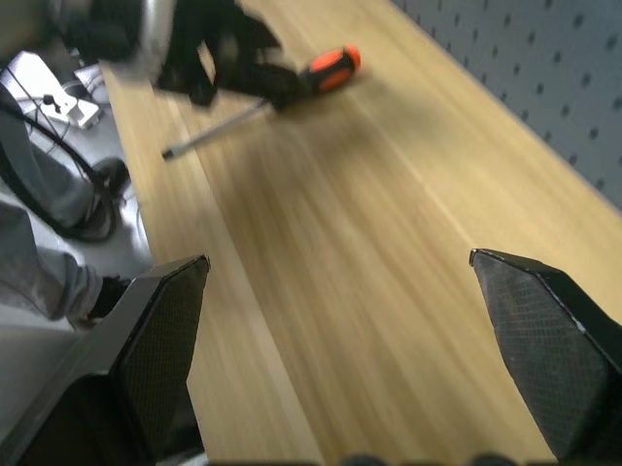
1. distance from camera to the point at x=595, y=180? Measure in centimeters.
approx. 25.2 centimeters
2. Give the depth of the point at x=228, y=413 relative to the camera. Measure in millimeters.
approx. 229 millimeters
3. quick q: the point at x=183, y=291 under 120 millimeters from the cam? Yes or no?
yes
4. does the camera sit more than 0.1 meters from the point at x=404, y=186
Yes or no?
yes
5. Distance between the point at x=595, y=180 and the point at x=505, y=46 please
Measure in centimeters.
approx. 11.5 centimeters
